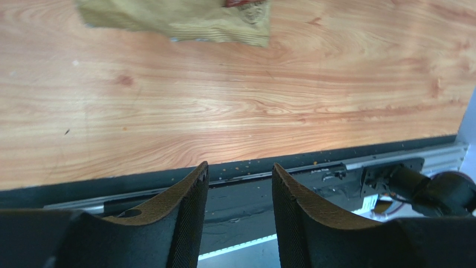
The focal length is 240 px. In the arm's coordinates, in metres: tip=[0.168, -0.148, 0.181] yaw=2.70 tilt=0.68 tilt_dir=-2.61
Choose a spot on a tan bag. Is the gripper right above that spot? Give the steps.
Tan bag: at (189, 19)
Going straight down, the gripper lands at: (182, 109)
Gap right in the picture ~ 0.004 m
Gap up in the picture ~ 0.097 m
Picture right, in the arm's axes = (cos(yaw), sin(yaw)) = (cos(2.70), sin(2.70)) = (-0.904, 0.427)
Picture up, in the arm's axes = (-sin(yaw), cos(yaw)) = (-0.427, -0.904)
Move = gap right * picture right + gap up * picture up = 0.004 * (-0.904, 0.427) + 0.097 * (-0.427, -0.904) = (-0.045, -0.086) m
Target = tip + move = (0.168, -0.148) + (-0.045, -0.086) = (0.123, -0.234) m
Length of the move = sqrt((-0.045)**2 + (-0.086)**2) = 0.097 m
Lined up (within 0.02 m)? 0.097 >= 0.02, so no
